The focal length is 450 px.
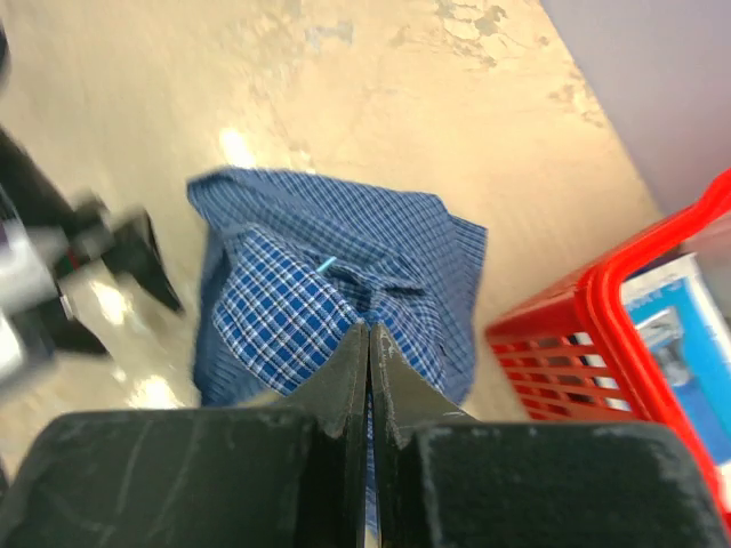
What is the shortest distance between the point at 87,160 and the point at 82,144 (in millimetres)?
17

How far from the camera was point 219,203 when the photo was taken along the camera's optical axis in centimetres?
35.6

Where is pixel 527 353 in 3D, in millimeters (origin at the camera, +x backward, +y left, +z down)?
(-366, -124, 59)

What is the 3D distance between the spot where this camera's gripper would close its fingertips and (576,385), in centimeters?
22.3

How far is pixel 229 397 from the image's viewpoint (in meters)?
0.385

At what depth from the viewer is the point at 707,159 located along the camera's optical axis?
0.459 meters

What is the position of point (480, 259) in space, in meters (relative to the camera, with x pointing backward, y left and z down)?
(-0.468, -0.110, -0.022)

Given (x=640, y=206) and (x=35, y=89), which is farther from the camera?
(x=640, y=206)

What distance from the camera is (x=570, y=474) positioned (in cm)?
3.1

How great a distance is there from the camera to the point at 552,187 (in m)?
0.506

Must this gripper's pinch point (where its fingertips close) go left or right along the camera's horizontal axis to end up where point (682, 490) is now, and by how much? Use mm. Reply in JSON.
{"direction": "right", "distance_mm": 22}

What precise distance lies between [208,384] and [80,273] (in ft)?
0.628

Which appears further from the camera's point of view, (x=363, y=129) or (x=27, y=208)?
(x=363, y=129)

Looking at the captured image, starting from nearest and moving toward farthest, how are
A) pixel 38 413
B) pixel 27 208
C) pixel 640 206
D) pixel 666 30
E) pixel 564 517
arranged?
pixel 564 517, pixel 27 208, pixel 38 413, pixel 666 30, pixel 640 206

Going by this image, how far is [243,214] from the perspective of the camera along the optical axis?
357 millimetres

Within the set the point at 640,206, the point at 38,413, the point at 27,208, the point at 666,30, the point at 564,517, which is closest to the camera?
the point at 564,517

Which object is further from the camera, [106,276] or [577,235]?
[577,235]

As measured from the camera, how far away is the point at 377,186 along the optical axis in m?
0.431

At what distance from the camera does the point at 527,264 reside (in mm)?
485

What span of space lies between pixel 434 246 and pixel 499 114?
20.1 centimetres

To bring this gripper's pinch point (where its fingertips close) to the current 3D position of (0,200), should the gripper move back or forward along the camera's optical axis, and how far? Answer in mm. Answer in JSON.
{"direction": "forward", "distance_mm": 58}

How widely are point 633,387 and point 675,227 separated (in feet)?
0.290

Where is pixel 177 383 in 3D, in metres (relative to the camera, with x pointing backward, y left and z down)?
(-0.402, 0.177, 0.092)

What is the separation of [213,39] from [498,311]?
41.0 centimetres

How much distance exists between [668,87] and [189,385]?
0.561 m

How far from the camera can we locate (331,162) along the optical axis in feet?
1.517

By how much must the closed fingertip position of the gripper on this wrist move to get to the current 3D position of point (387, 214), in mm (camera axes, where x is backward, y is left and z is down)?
(-260, -13, -79)
